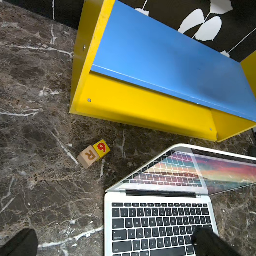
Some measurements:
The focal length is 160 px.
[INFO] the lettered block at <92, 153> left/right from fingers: left: 4 cm
